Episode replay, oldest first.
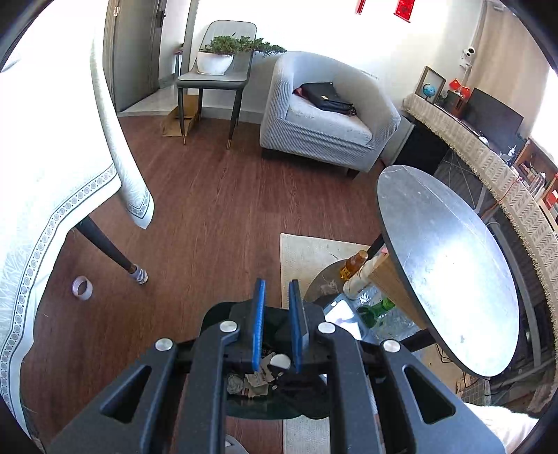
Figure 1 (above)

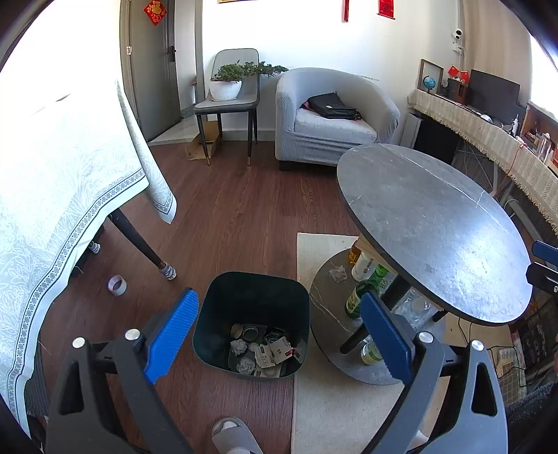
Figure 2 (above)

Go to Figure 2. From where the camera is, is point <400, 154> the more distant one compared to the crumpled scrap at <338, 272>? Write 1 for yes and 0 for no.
0
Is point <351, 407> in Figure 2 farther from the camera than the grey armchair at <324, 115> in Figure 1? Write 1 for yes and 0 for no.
0
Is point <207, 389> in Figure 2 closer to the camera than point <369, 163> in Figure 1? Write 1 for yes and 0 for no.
1
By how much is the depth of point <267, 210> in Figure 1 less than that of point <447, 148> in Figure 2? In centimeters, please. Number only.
29
